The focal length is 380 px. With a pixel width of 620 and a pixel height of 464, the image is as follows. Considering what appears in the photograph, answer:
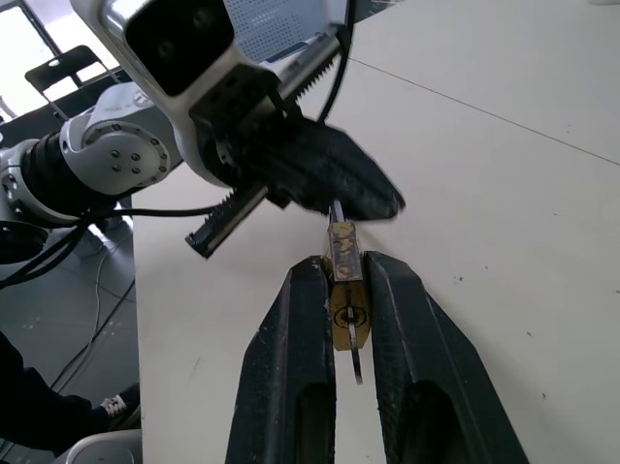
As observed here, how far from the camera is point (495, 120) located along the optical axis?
366 mm

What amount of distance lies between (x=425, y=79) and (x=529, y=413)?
1.306ft

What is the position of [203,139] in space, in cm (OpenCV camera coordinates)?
(-4.5, -3.9, 16.0)

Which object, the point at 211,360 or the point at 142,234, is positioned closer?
the point at 211,360

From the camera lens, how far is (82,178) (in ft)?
0.78

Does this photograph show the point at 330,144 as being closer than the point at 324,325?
No

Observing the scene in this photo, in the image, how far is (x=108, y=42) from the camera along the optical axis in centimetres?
13.6

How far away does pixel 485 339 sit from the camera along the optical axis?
0.22 metres

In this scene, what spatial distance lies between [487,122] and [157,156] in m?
0.30

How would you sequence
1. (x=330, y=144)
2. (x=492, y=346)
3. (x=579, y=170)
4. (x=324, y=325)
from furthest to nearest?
(x=579, y=170), (x=492, y=346), (x=330, y=144), (x=324, y=325)

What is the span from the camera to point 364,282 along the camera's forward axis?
0.09 meters

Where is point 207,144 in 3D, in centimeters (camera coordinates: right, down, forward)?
(-4.3, -3.7, 16.1)

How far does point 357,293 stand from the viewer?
0.09 meters

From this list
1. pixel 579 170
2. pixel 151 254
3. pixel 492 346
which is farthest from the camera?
pixel 151 254

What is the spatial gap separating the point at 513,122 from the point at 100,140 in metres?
0.34

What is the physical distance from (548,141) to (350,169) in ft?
0.90

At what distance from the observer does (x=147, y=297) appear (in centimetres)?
33.8

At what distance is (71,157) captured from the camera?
0.745ft

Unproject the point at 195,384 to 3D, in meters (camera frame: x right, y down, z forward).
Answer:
(-0.078, 0.104, 0.261)

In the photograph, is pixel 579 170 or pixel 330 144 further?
pixel 579 170

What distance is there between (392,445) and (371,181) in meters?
0.08

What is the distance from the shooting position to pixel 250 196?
169 millimetres

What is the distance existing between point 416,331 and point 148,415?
0.25m
